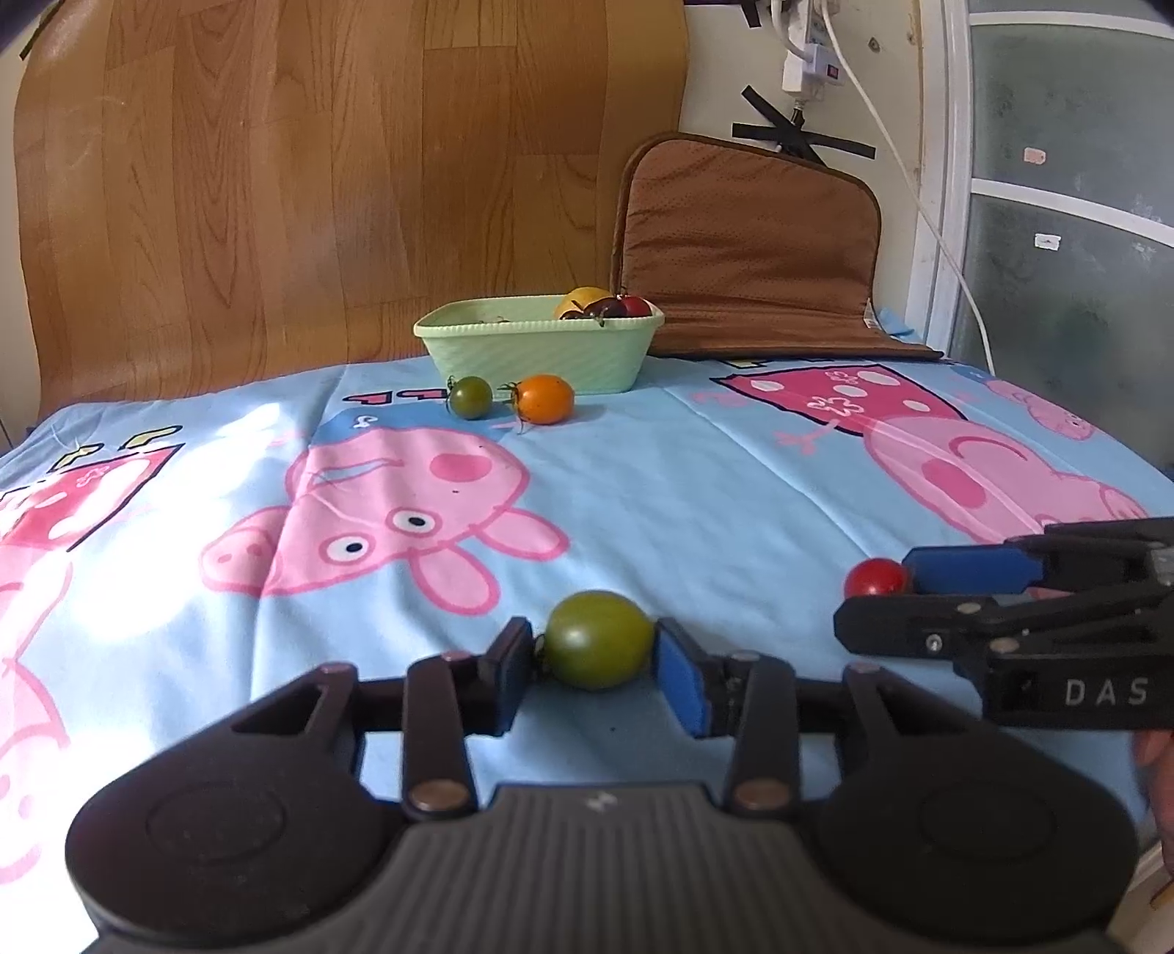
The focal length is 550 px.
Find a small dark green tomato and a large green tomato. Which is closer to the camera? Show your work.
Small dark green tomato: pixel (469, 396), depth ≈ 31.8 cm
Large green tomato: pixel (599, 638), depth ≈ 13.6 cm
Depths: 13.6 < 31.8
Answer: large green tomato
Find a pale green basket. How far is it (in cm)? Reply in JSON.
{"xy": [539, 352], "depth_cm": 34.2}
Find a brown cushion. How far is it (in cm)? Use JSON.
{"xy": [748, 257], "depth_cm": 57.1}
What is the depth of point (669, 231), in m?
0.53
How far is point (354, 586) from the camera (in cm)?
18.5
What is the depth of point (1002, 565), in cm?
15.1
